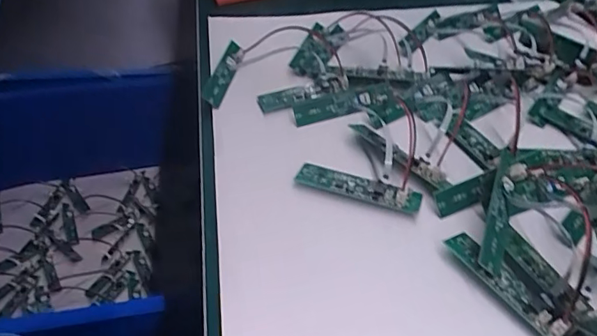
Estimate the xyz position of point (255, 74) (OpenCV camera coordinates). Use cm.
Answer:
(-3.7, -8.0, 41.2)

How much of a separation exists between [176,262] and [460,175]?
0.519 m

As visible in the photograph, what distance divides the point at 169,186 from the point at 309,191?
1.800ft

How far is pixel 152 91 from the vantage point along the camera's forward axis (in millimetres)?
798

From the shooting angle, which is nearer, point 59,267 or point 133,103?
point 59,267

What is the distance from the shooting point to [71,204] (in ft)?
2.615

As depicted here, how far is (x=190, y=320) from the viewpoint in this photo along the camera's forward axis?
1.511 ft

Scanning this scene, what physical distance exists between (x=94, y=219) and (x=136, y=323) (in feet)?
1.202

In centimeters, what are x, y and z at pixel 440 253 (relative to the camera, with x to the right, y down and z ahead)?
(8.4, 5.0, 28.6)

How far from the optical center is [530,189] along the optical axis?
0.317 m

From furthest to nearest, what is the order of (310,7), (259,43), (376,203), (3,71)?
(3,71) → (310,7) → (259,43) → (376,203)

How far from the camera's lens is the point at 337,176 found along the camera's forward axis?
327mm

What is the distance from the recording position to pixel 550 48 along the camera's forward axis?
0.438 m

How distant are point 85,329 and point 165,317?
0.072m

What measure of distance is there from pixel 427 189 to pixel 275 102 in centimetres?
14.2

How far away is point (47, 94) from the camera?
80.9 centimetres

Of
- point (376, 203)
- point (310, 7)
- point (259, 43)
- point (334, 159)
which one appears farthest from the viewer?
point (310, 7)

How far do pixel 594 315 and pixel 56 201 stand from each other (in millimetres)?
780

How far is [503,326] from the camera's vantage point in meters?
0.255

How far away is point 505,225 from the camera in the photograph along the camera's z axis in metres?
0.284

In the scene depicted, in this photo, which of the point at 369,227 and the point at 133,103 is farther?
the point at 133,103

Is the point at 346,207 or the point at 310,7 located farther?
the point at 310,7

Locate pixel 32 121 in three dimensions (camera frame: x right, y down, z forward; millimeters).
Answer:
(-478, -83, 871)
